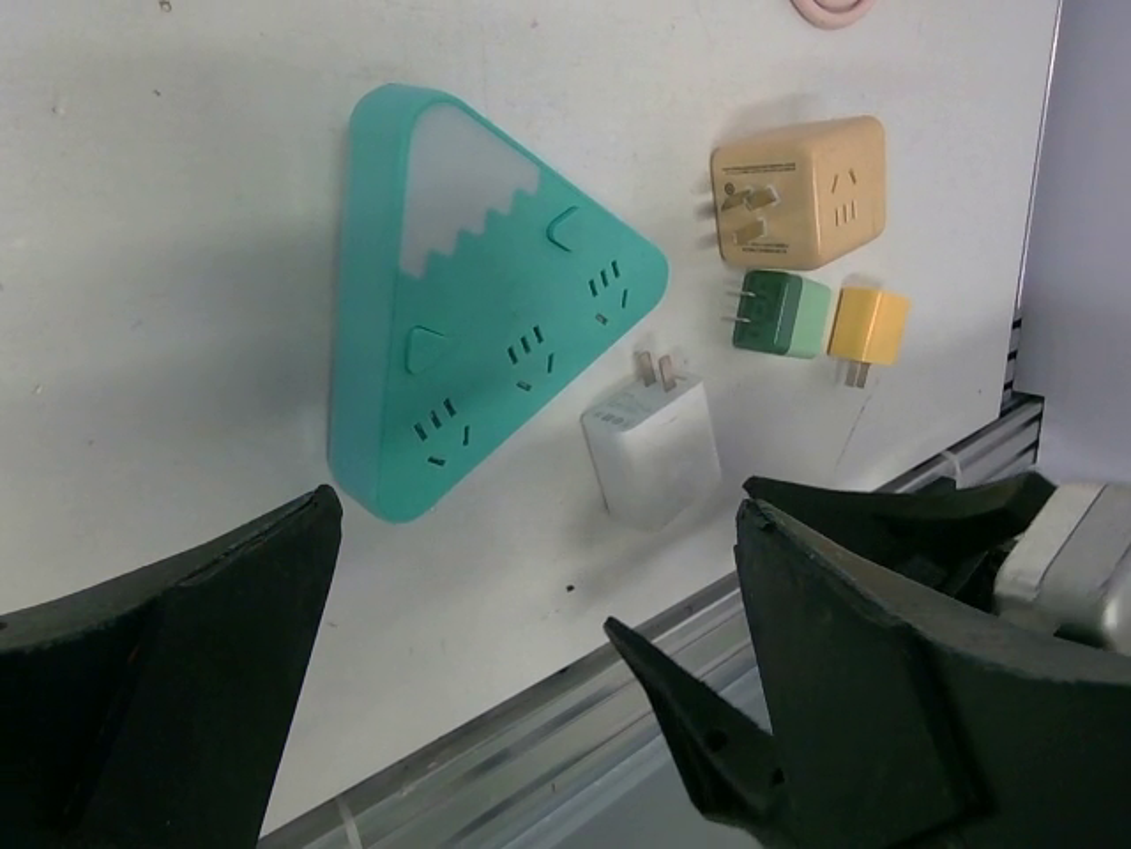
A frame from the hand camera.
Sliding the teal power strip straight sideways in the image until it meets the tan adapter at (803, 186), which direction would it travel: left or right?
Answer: right
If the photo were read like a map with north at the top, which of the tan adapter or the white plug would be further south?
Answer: the white plug
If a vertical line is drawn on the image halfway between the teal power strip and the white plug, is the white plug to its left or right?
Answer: right
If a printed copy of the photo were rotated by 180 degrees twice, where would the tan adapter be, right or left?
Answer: right
